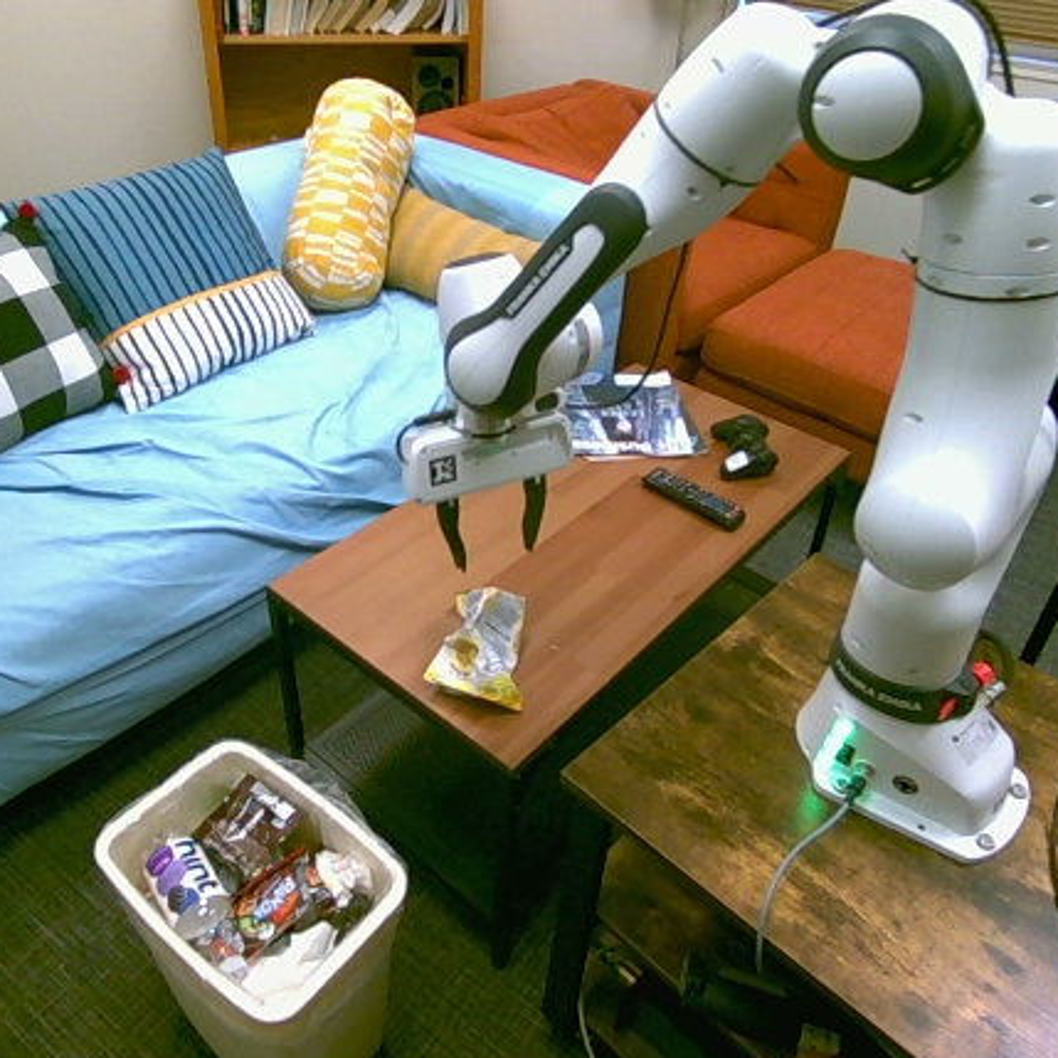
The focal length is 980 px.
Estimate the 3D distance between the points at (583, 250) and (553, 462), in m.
0.35
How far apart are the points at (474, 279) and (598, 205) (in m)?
0.21
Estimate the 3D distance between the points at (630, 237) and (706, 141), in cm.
9.2
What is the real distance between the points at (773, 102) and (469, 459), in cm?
48.4
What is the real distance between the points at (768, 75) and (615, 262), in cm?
17.7
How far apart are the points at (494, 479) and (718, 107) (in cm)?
47.9
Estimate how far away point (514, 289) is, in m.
0.85
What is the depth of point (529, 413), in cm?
105.7
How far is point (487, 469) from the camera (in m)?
1.08
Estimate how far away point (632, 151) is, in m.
0.79
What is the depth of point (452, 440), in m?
1.05
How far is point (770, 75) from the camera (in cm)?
71.1
